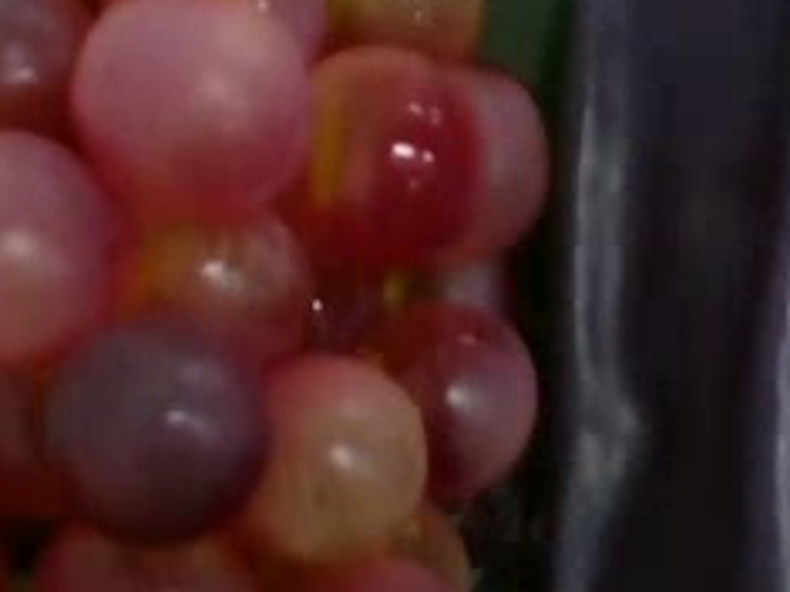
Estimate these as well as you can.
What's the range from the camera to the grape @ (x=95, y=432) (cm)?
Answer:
17.1 cm
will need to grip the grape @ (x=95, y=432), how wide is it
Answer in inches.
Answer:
0.7 in
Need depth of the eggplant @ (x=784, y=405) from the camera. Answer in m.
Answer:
0.189 m
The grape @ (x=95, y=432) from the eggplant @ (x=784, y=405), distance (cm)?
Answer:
6.3 cm
